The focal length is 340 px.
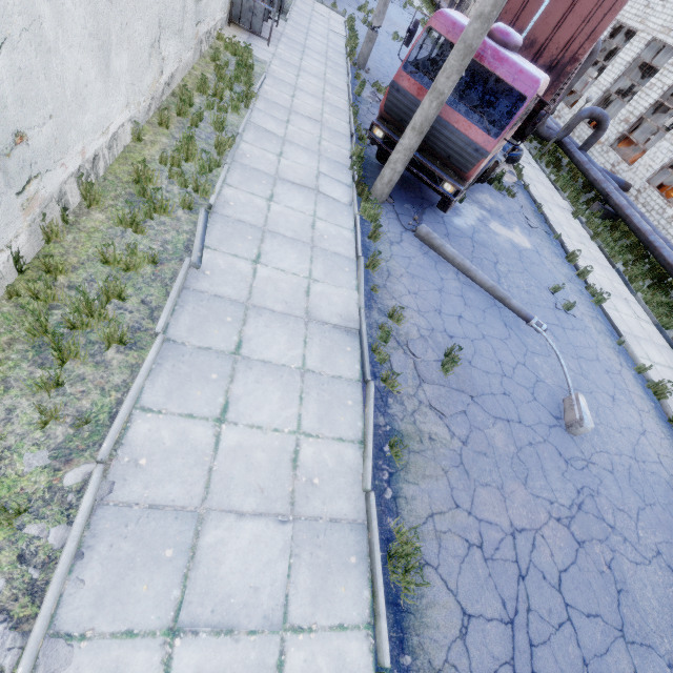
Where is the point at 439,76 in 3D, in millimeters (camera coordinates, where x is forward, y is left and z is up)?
(6777, -2065, 5242)

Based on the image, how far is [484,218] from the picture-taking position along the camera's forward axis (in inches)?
452

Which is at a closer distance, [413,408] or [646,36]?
[413,408]

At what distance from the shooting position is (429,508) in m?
4.68

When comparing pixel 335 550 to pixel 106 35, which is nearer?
pixel 335 550

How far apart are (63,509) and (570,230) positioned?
18.1 m

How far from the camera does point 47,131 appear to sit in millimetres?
4105

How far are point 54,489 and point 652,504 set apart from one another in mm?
9688

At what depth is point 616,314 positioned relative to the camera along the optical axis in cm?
1131

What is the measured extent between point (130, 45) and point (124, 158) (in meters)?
1.73

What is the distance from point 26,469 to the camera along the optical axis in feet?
10.6

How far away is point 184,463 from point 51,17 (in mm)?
5123

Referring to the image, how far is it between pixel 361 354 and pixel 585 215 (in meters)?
17.3

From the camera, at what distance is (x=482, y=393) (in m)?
6.44

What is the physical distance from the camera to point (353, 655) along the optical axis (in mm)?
3434

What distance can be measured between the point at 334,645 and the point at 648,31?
36.1m

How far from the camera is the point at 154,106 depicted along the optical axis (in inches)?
287

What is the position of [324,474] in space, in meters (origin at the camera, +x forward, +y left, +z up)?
(4.36, 0.16, -1.79)

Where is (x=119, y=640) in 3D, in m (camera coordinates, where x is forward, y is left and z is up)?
(2.86, 1.85, -2.59)

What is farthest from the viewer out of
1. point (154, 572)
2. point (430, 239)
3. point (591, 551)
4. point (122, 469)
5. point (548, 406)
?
point (430, 239)

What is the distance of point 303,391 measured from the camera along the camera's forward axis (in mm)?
4926

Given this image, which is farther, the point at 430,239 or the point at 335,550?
the point at 430,239

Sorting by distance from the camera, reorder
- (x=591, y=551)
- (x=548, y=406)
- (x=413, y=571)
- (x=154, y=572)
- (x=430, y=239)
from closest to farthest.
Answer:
(x=154, y=572), (x=413, y=571), (x=591, y=551), (x=548, y=406), (x=430, y=239)
